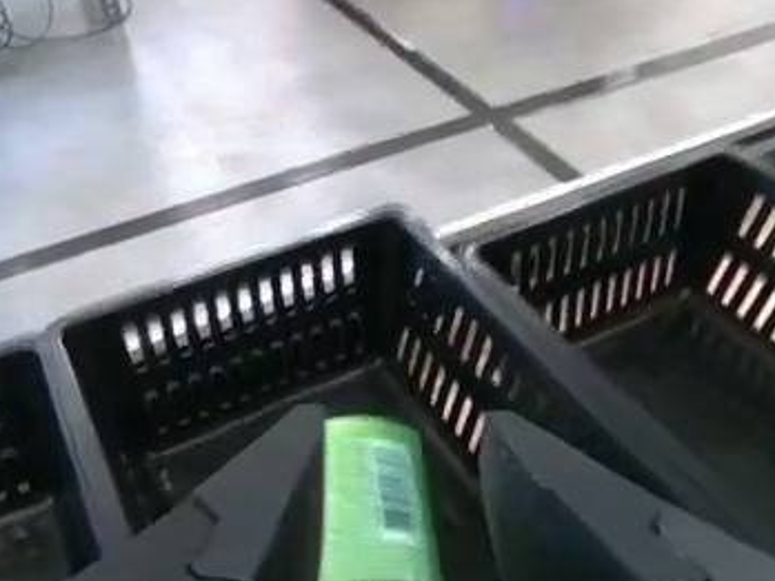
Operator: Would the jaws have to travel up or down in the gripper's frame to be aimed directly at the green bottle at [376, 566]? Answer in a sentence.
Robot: In the end effector's frame, pointing straight at the green bottle at [376, 566] requires the gripper to move down.
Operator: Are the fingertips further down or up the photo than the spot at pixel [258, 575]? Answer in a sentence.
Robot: The fingertips are further up in the photo.
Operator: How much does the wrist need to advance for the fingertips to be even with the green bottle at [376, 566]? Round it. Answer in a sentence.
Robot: The forward offset of the green bottle at [376, 566] from the gripper's fingertips along the tool axis is 4 cm.
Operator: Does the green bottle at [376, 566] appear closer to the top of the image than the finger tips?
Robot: No.
